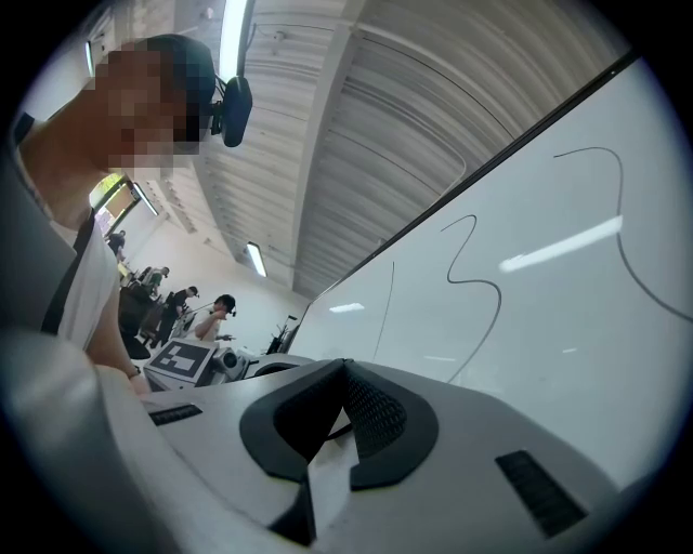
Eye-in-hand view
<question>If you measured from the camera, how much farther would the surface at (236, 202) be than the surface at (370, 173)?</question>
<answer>Around 1.11 meters deeper.</answer>
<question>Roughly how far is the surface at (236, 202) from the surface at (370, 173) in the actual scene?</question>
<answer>I'd say 2.56 meters.</answer>
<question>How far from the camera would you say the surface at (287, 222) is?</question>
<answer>It's about 2.65 meters away.</answer>
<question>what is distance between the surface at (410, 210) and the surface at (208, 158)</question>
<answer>roughly 3.16 meters</answer>
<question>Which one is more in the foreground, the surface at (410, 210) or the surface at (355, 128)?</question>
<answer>The surface at (355, 128) is the nearer one.</answer>
